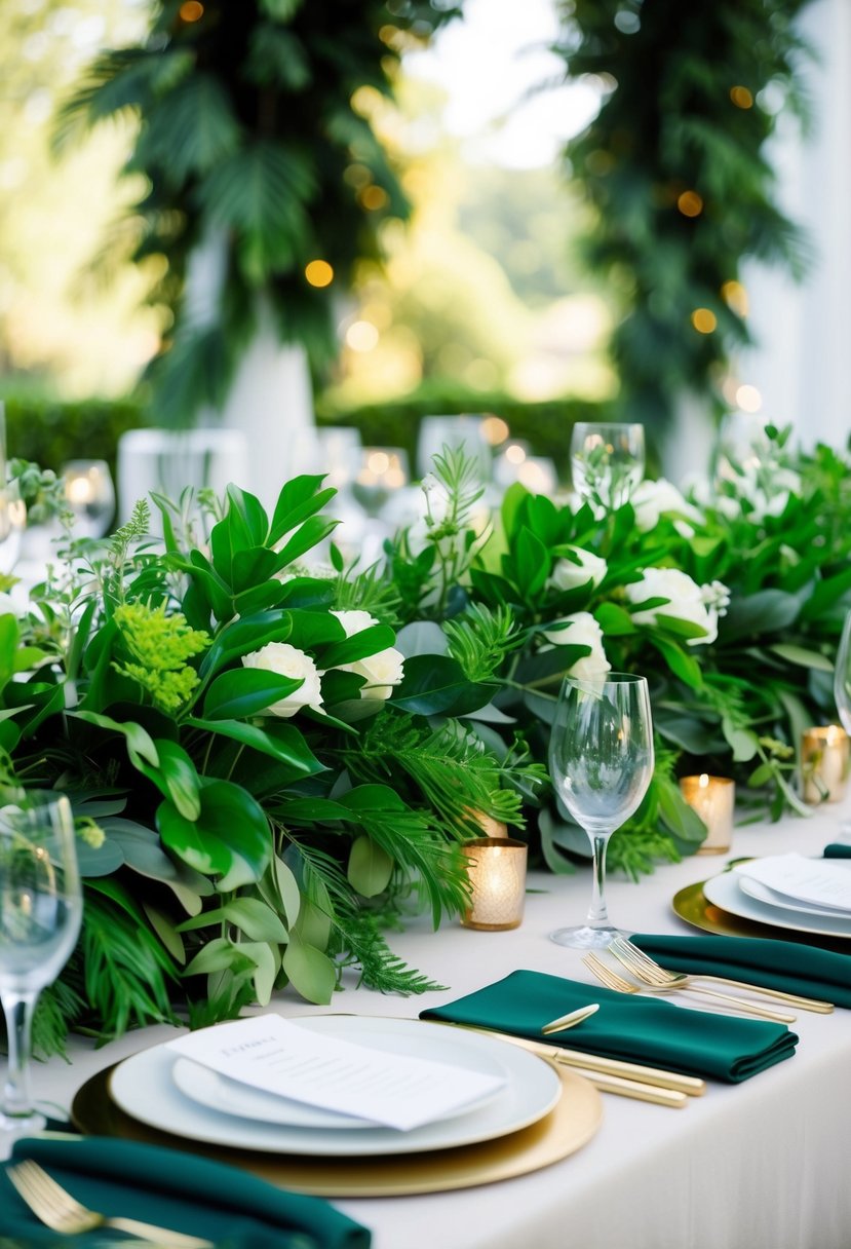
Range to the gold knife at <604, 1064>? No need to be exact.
149 cm
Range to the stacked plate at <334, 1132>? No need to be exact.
134 cm
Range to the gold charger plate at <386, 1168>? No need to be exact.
133 cm
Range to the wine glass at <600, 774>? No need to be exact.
169 cm
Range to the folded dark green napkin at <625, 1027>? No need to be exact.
154 cm
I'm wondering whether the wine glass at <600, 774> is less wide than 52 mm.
no
